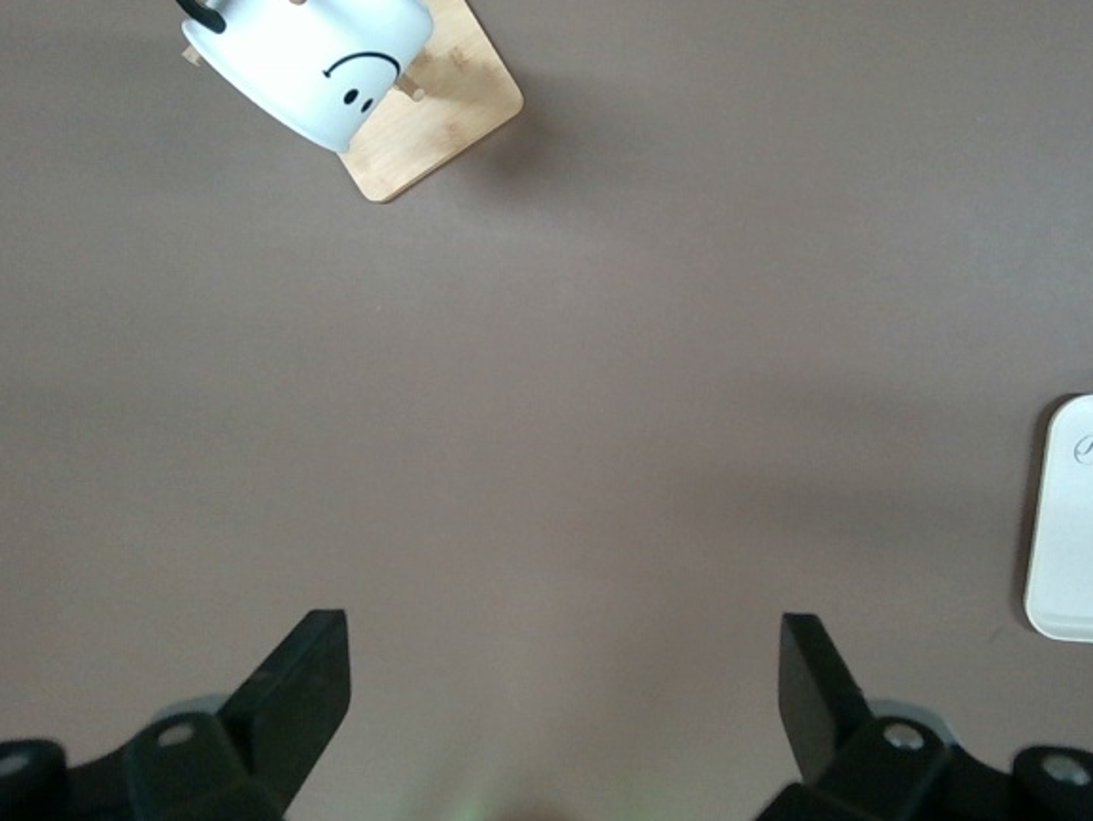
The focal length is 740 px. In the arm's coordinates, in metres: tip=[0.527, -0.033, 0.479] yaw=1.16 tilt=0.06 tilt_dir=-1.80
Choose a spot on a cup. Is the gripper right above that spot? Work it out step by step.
Cup: at (312, 29)
Spot straight below the gripper: (631, 391)
Error right in the picture ~ -0.137 m
Error up in the picture ~ 0.209 m
Picture right, in the arm's axes = (cos(yaw), sin(yaw)) = (cos(1.16), sin(1.16)) = (0.399, 0.917)
Picture up, in the arm's axes = (-sin(yaw), cos(yaw)) = (-0.917, 0.399)
Move = error right * picture right + error up * picture up = -0.137 * (0.399, 0.917) + 0.209 * (-0.917, 0.399) = (-0.246, -0.042) m
Target = tip + move = (0.527, -0.033) + (-0.246, -0.042) = (0.281, -0.075) m
Length of the move = sqrt((-0.246)**2 + (-0.042)**2) = 0.250 m
Lined up (within 0.02 m)? 0.250 >= 0.02, so no
